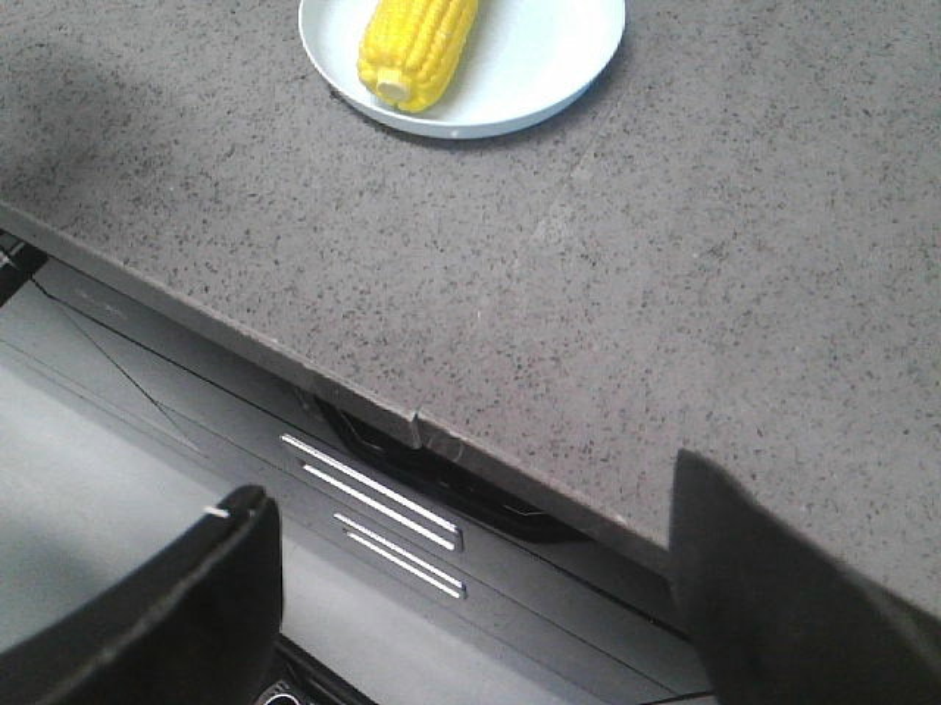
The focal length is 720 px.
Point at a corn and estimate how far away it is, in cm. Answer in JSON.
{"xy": [413, 40], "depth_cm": 36.6}
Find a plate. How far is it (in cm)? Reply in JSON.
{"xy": [534, 52], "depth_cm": 42.2}
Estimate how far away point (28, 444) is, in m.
1.27
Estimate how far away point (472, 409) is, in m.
0.32
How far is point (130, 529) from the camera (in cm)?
120.0
